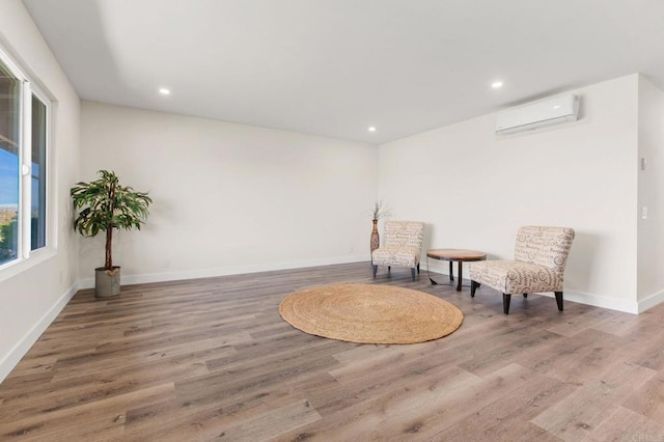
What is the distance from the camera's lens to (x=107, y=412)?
1.64 m

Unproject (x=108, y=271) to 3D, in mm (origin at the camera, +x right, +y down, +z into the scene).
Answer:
(-2741, 617, 3795)

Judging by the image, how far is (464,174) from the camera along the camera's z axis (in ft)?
16.5

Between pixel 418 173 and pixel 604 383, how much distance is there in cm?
435

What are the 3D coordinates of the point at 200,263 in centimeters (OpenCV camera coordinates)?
(-210, 67, 496)

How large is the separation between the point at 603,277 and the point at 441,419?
3195 mm

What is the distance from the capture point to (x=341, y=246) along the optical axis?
6.38 metres

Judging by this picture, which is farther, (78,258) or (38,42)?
(78,258)

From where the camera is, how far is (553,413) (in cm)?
166

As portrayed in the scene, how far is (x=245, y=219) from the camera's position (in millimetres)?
5328

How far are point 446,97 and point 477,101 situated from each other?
469 millimetres

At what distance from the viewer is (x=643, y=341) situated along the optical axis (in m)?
2.57

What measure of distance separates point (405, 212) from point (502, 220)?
77.1 inches

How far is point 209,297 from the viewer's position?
3.83m

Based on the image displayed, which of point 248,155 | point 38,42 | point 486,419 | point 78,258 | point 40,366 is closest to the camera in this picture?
point 486,419

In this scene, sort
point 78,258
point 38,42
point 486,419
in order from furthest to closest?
point 78,258
point 38,42
point 486,419

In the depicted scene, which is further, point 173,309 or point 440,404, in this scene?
point 173,309

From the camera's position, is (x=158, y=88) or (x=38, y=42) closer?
(x=38, y=42)

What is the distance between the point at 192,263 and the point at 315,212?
238 cm

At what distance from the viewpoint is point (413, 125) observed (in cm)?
526

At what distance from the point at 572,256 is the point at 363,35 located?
352cm

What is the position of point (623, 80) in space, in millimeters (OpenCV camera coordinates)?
(3151, -1522, 3352)

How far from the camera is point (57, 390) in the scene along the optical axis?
1832 millimetres
